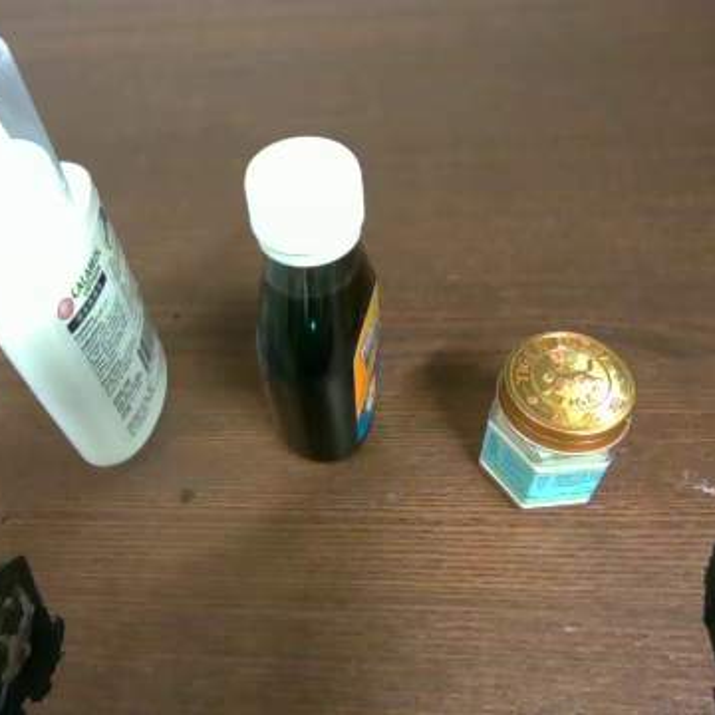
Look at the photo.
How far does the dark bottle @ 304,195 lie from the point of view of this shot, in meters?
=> about 0.162 meters
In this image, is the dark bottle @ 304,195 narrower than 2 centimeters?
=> no
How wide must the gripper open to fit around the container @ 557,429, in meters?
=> about 0.038 meters
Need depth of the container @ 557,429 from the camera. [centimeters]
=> about 18.6 centimeters
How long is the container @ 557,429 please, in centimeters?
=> about 6.0 centimeters
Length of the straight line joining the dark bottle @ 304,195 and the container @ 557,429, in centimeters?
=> about 9.7 centimeters
